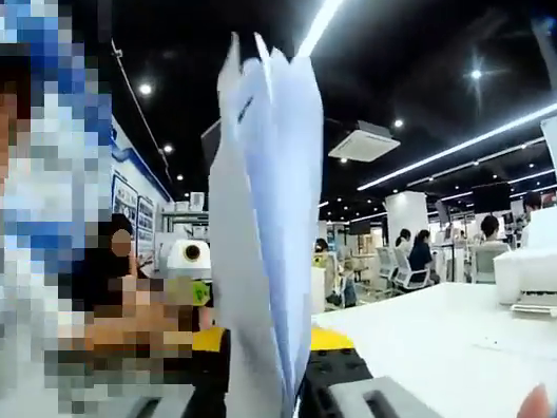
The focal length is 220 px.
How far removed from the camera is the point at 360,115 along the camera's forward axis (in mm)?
2950

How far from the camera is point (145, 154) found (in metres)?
3.372

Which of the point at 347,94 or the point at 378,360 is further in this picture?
the point at 347,94

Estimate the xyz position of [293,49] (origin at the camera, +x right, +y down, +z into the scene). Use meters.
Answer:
(0.192, -1.667, 1.865)

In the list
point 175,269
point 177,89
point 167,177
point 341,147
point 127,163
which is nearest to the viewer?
point 175,269

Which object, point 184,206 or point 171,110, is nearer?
point 171,110

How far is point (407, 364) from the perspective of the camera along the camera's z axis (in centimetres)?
26.3

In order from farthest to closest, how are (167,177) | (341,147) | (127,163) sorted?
(167,177)
(341,147)
(127,163)

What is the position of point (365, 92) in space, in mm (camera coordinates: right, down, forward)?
(1152, -1538, 2461)

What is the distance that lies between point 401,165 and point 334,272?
10.520 feet

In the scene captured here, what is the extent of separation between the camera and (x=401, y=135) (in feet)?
10.834

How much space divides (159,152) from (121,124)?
1.225 m

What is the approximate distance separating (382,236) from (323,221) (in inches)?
63.25

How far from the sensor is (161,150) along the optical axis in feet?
11.736

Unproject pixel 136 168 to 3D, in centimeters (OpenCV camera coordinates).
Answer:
(-225.8, -70.8, 301.2)

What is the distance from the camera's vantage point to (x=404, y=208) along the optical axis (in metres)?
5.366

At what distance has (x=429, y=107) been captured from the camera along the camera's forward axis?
244.6 cm

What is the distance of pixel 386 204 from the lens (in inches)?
210.24

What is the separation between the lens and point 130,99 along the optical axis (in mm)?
2178

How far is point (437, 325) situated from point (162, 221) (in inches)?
202.70

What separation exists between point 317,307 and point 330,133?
2668 mm

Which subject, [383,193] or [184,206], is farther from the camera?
[383,193]

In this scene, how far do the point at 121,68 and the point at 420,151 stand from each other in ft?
16.220
